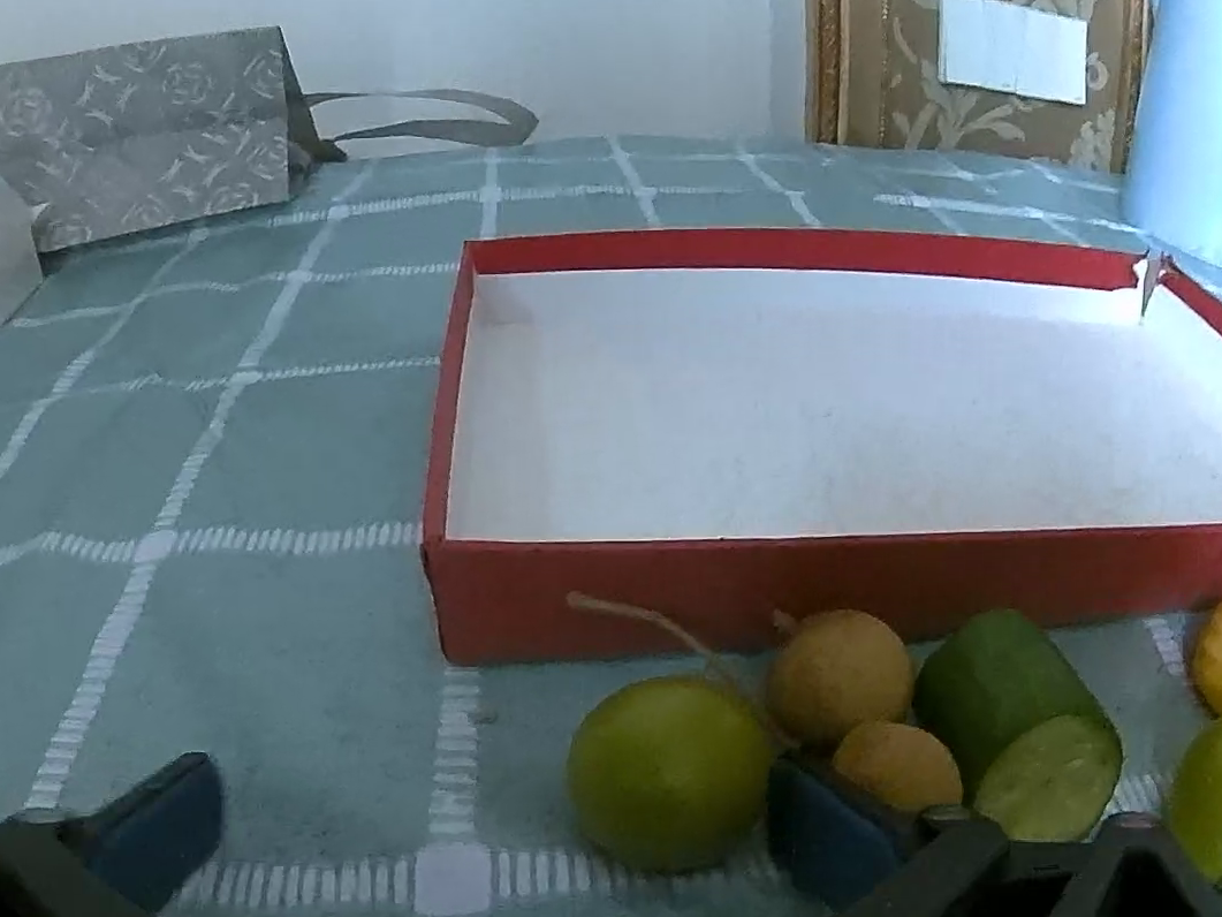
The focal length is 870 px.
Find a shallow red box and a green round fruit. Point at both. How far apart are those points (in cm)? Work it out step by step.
Shallow red box: pixel (719, 430), depth ≈ 25.2 cm
Green round fruit: pixel (667, 763), depth ≈ 13.1 cm
Gap across the image ≈ 8.1 cm
Depth gap = 25.2 - 13.1 = 12.1 cm
Total distance = sqrt(gap across the image^2 + depth gap^2) = sqrt(8.1^2 + 12.1^2) = 14.6 cm
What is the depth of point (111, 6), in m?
0.633
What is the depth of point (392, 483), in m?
0.249
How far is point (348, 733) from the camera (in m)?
0.175
